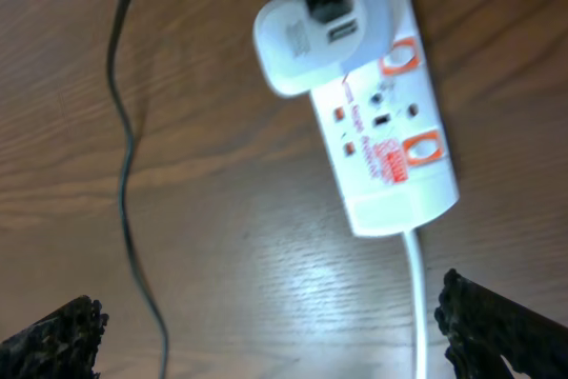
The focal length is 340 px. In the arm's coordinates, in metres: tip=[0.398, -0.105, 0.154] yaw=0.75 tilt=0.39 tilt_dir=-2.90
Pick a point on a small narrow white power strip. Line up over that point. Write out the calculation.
Small narrow white power strip: pixel (374, 101)
Going straight down, the gripper lands at: (334, 184)
Error right in the picture: about 0.023 m
Error up in the picture: about 0.058 m
Picture right, in the arm's axes = (cos(yaw), sin(yaw)) = (cos(0.75), sin(0.75)) = (0.732, 0.682)
Picture up, in the arm's axes = (-sin(yaw), cos(yaw)) = (-0.682, 0.732)
Move = error right * picture right + error up * picture up = 0.023 * (0.732, 0.682) + 0.058 * (-0.682, 0.732) = (-0.023, 0.058) m
Target = tip + move = (0.398, -0.105) + (-0.023, 0.058) = (0.375, -0.047) m
Length of the move = sqrt((-0.023)^2 + 0.058^2) = 0.062 m
Lined up before the move (within 0.02 m)? 0.062 >= 0.02, so no
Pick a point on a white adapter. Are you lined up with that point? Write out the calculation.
White adapter: pixel (320, 37)
Going straight down, the gripper lands at: (334, 184)
Error right in the picture: about -0.005 m
Error up in the picture: about 0.089 m
Picture right, in the arm's axes = (cos(yaw), sin(yaw)) = (cos(0.75), sin(0.75)) = (0.732, 0.682)
Picture up, in the arm's axes = (-sin(yaw), cos(yaw)) = (-0.682, 0.732)
Move = error right * picture right + error up * picture up = -0.005 * (0.732, 0.682) + 0.089 * (-0.682, 0.732) = (-0.064, 0.062) m
Target = tip + move = (0.398, -0.105) + (-0.064, 0.062) = (0.334, -0.043) m
Length of the move = sqrt((-0.064)^2 + 0.062^2) = 0.089 m
Lined up (within 0.02 m)? 0.089 >= 0.02, so no
